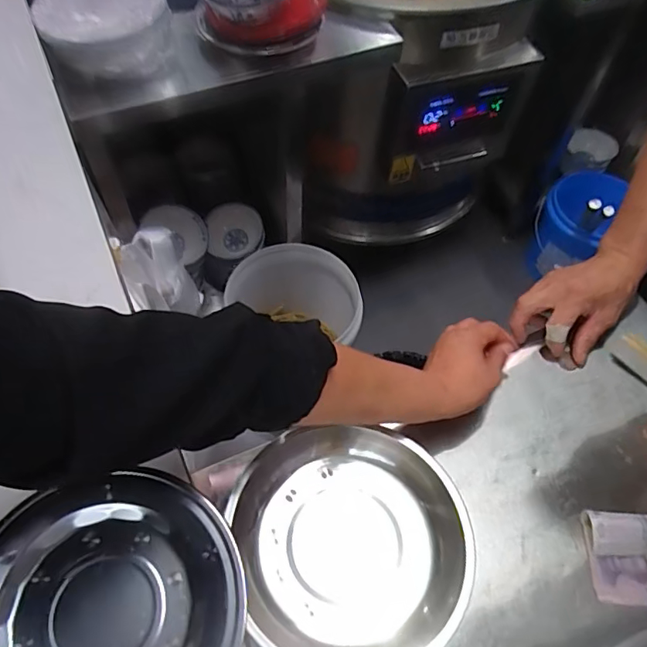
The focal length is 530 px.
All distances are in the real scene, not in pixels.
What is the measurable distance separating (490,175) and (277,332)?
154.1cm

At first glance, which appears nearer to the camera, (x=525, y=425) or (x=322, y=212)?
(x=525, y=425)

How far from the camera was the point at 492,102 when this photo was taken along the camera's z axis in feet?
3.85

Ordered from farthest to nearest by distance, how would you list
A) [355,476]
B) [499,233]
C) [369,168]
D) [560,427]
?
1. [499,233]
2. [369,168]
3. [560,427]
4. [355,476]

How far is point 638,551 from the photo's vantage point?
50.3cm

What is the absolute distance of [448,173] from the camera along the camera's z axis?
4.306 ft

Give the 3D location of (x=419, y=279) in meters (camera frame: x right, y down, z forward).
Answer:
(0.364, -0.167, 2.033)

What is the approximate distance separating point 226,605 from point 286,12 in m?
0.86

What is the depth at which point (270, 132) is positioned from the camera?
1.16 m

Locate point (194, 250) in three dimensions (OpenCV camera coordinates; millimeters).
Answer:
(-311, -174, 1256)

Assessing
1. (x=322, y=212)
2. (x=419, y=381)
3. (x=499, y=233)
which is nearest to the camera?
(x=419, y=381)

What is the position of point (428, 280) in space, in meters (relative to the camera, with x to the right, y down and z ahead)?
(0.401, -0.162, 2.042)

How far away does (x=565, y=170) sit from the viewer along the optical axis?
1.75 metres

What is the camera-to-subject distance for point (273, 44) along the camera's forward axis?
2.978 feet

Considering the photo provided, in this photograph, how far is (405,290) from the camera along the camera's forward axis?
2043mm

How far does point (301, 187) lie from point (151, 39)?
0.52 metres

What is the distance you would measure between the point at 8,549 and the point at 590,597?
0.49 m

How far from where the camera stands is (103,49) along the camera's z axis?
784 mm

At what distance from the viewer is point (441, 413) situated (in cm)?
48.4

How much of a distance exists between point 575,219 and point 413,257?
58.1 cm

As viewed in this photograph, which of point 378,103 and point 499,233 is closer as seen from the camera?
point 378,103

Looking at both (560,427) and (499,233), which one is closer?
(560,427)

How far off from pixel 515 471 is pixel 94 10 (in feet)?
2.87
